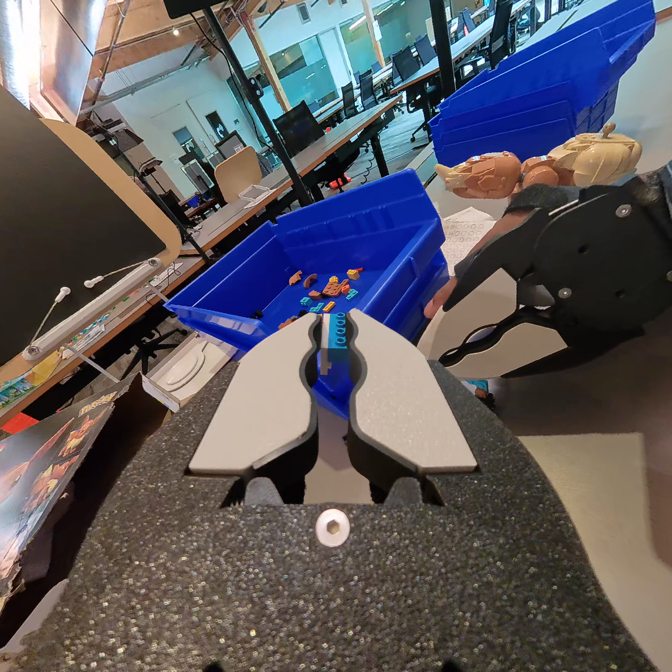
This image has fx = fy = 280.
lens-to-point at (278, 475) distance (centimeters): 6.9
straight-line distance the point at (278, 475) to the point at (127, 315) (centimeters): 170.1
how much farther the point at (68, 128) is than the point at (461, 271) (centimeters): 21.9
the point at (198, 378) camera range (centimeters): 45.2
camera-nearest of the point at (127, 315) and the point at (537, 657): point at (537, 657)
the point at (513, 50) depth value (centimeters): 378.0
